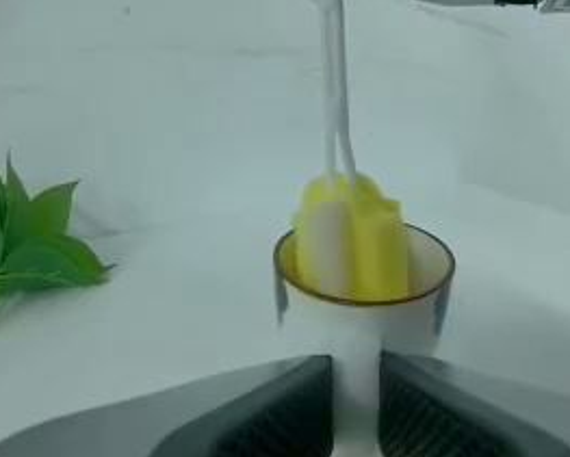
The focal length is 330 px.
Relative to the camera, is pixel 239,271 nearer than pixel 200,170? Reply YES or NO.
Answer:
YES
depth from camera for pixel 460,341
I need it in inches.
Answer:
The distance between the camera and pixel 460,341 comes out to 9.0 in.
At what distance from the camera does pixel 300,79 appear? I need it in inches.
Answer:
The z-distance from the camera to pixel 300,79 is 16.2 in.
Find the depth of pixel 443,232. I need it in inches.
Answer:
Along the camera's viewing axis, pixel 443,232 is 15.2 in out.
For pixel 144,323 and pixel 261,44, which is farther from the camera?
Answer:
Of pixel 144,323 and pixel 261,44, the more remote from the camera is pixel 261,44.
Say how far pixel 239,271 is from pixel 460,341. I need it in inches.
Answer:
Pixel 460,341 lies at a distance from pixel 239,271 of about 8.5 in.
